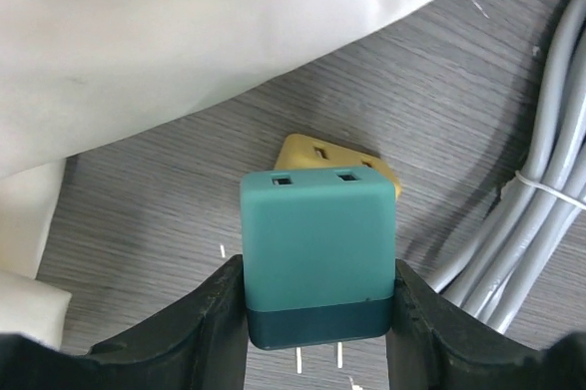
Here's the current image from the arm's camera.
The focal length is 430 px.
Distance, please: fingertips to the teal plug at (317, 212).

1.7 inches

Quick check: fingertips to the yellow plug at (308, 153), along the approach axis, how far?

1.0 inches

